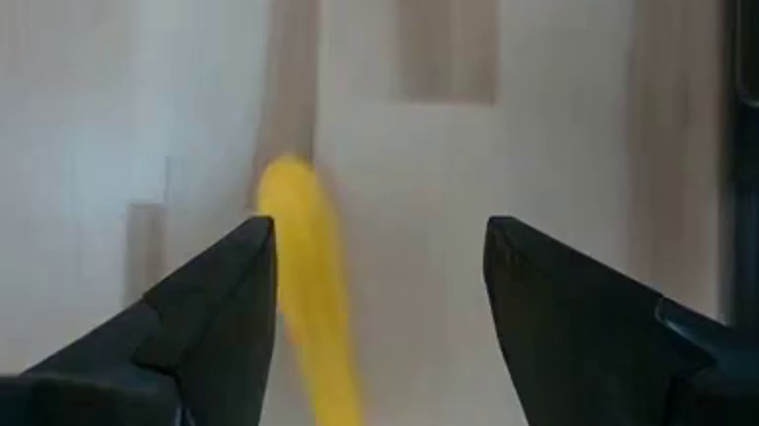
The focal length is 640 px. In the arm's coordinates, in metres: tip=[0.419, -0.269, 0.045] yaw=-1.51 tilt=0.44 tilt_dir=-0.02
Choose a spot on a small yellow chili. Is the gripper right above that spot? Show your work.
Small yellow chili: pixel (314, 308)
Where the gripper would land: (358, 235)
Gap right in the picture ≈ -0.011 m
Gap up in the picture ≈ -0.015 m
Picture right, in the arm's axes = (cos(yaw), sin(yaw)) = (cos(-1.51), sin(-1.51)) = (0.061, -0.998)
Picture up, in the arm's axes = (-sin(yaw), cos(yaw)) = (0.998, 0.061)
Move = gap right × picture right + gap up × picture up = -0.011 × (0.061, -0.998) + (-0.015) × (0.998, 0.061) = (-0.016, 0.010) m
New position = tip + move = (0.419, -0.269) + (-0.016, 0.010) = (0.403, -0.259) m
Distance to move = √((-0.016)² + 0.010²) = 0.019 m
Lined up (within 0.02 m)? 0.019 < 0.02, so yes
